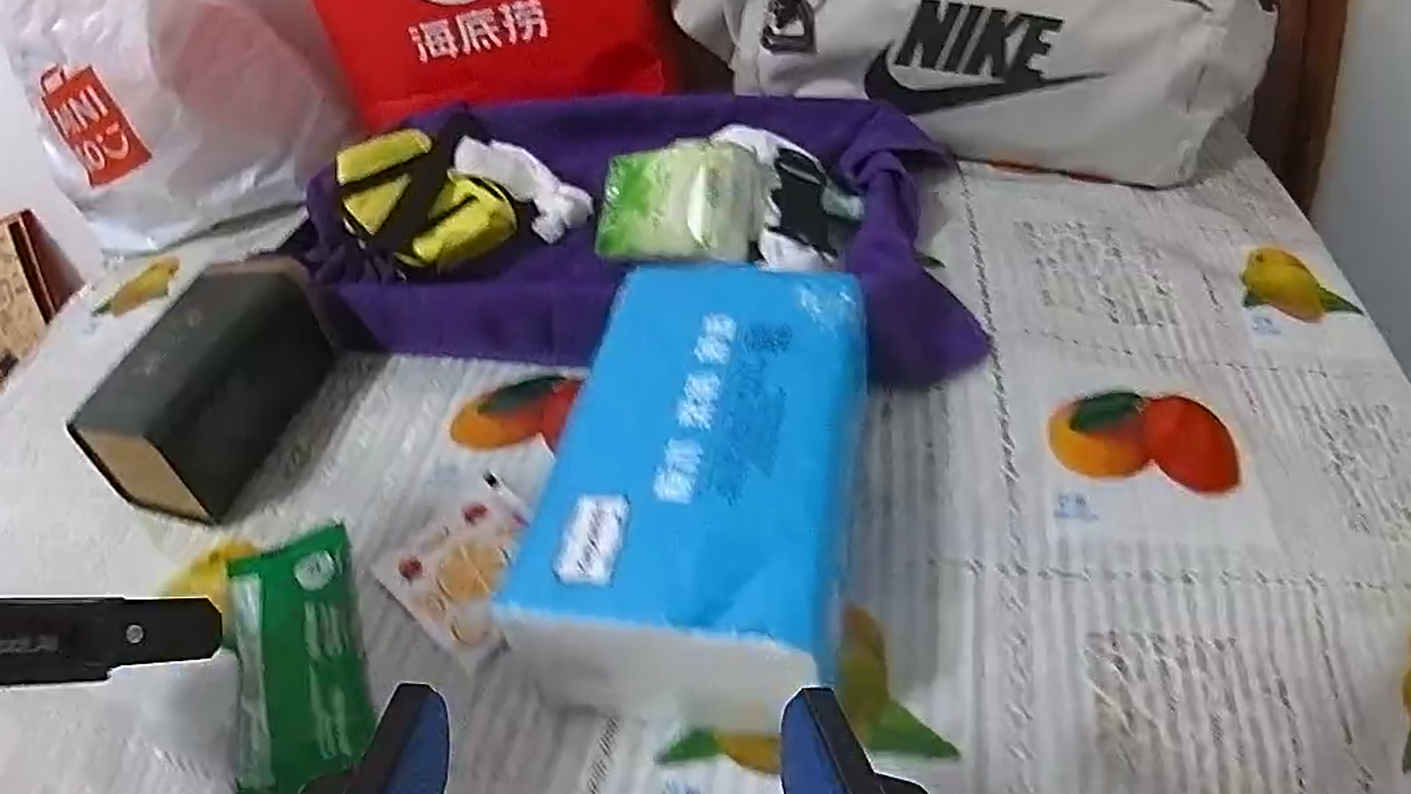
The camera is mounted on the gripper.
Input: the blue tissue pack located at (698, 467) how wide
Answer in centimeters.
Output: 8.8 cm.
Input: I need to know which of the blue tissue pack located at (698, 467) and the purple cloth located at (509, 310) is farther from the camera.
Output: The purple cloth.
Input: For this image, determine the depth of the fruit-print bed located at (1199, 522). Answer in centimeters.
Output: 24.5 cm.
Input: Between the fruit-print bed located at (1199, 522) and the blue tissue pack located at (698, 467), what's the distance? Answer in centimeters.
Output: 18.9 cm.
